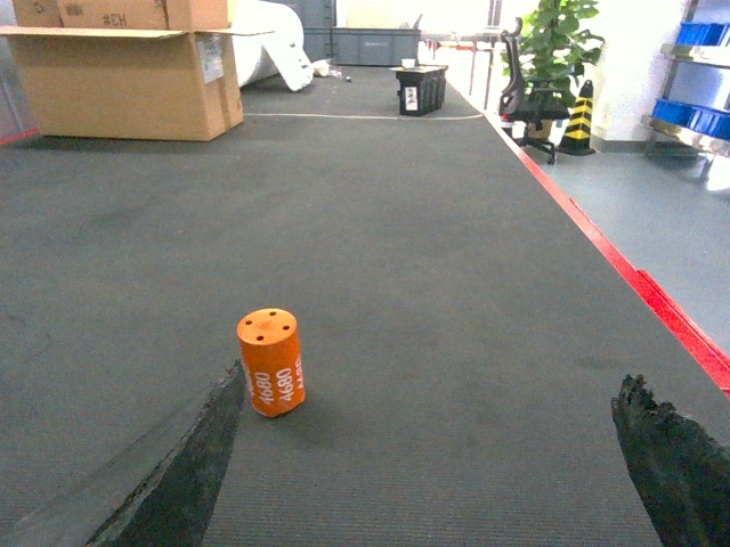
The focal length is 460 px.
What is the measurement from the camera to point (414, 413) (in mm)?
378

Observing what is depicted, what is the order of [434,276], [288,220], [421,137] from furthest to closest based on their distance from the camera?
[421,137], [288,220], [434,276]

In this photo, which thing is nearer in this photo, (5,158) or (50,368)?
(50,368)

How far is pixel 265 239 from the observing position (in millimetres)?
658

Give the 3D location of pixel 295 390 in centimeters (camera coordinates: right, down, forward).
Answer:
(-6.4, 8.7, 37.0)

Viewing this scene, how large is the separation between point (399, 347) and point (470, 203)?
431 millimetres

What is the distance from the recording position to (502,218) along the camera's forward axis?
0.747 meters

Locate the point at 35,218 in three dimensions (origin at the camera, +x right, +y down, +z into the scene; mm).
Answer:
(-541, -104, 725)

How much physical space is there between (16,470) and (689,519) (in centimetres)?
40.9

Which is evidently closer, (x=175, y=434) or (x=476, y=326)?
(x=175, y=434)

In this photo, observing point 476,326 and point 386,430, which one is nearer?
point 386,430

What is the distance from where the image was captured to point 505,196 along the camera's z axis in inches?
32.92

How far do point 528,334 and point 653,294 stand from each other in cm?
19.4

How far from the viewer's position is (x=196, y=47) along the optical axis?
1041 mm

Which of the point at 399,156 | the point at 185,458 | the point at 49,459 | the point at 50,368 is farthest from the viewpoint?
the point at 399,156

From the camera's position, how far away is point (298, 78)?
1.862 meters

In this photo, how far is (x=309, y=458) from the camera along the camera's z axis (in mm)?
339

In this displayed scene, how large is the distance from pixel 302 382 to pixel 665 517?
348 mm

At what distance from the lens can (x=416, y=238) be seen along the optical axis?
2.200 ft

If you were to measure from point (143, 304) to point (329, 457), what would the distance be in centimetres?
29.8

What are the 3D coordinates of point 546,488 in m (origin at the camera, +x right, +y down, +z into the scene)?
(0.121, 0.144, 0.321)

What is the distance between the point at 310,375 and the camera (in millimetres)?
415

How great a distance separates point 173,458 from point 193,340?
411 millimetres
